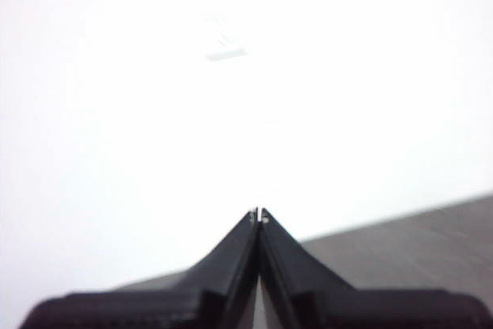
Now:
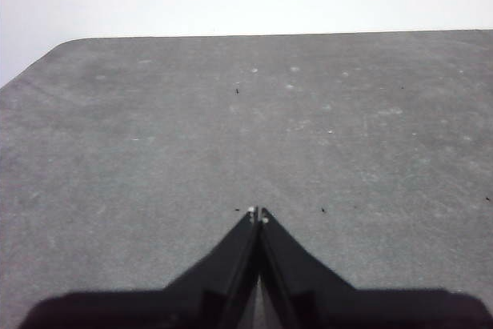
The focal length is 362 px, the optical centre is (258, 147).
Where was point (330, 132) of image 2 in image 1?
out of view
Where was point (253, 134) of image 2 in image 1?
out of view
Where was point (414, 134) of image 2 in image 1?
out of view
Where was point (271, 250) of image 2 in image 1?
on the gripper
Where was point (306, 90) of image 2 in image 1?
hidden
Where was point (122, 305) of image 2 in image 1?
on the gripper
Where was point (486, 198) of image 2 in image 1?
out of view
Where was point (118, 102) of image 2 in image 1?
out of view
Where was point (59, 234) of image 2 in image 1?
out of view
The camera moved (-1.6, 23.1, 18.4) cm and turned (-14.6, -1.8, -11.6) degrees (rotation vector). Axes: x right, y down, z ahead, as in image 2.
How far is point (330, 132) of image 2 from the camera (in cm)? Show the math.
Match in image 1: out of view, so can't triangulate
Depth ~ 42.0 cm
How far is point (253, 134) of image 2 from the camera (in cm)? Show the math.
Match in image 1: out of view, so can't triangulate
Depth ~ 41.8 cm
